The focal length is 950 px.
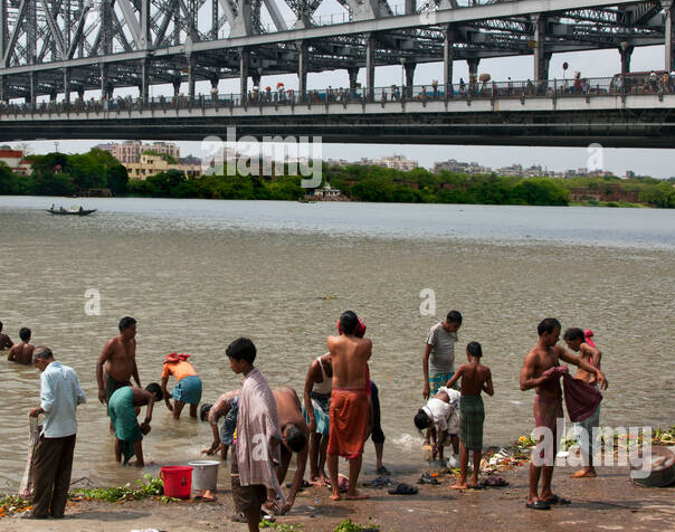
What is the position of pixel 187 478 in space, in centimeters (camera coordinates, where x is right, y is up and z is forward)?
(-145, -203, 917)

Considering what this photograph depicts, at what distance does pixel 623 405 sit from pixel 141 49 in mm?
62339

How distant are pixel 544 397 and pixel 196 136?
184 feet

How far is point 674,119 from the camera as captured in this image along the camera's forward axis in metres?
38.9

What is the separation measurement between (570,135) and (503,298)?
18650 mm

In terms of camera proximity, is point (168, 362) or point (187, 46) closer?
point (168, 362)

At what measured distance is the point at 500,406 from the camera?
1401 cm

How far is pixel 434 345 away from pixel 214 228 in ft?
180

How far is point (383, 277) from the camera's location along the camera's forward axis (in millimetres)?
33882

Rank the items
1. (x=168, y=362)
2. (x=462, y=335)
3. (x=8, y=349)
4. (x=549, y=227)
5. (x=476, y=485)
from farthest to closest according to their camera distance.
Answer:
(x=549, y=227) → (x=462, y=335) → (x=8, y=349) → (x=168, y=362) → (x=476, y=485)

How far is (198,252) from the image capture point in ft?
144

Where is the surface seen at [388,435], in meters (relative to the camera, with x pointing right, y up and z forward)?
(0.62, -2.10, 12.14)

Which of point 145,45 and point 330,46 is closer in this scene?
point 330,46

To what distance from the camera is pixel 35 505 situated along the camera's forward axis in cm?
837

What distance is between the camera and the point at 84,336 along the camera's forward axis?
19296 mm

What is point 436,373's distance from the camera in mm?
11354

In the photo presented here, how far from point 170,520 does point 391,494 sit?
87.5 inches

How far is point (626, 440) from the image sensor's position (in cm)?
1146

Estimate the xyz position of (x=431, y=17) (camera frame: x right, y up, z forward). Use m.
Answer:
(4.72, 12.55, 47.88)

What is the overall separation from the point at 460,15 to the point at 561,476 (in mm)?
39832

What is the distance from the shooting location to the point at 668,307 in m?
26.5

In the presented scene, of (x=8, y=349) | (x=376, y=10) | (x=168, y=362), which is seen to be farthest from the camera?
(x=376, y=10)
